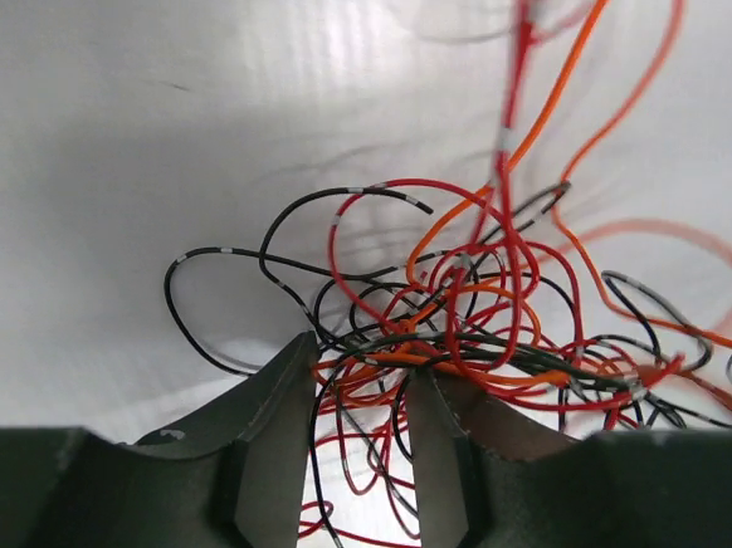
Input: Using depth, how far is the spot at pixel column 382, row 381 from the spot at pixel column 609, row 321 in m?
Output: About 0.091 m
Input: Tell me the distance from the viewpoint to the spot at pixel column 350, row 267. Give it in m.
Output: About 0.137 m
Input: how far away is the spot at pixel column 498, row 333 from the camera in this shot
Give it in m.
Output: About 0.169 m
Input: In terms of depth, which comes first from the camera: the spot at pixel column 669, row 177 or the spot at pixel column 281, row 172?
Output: The spot at pixel column 281, row 172
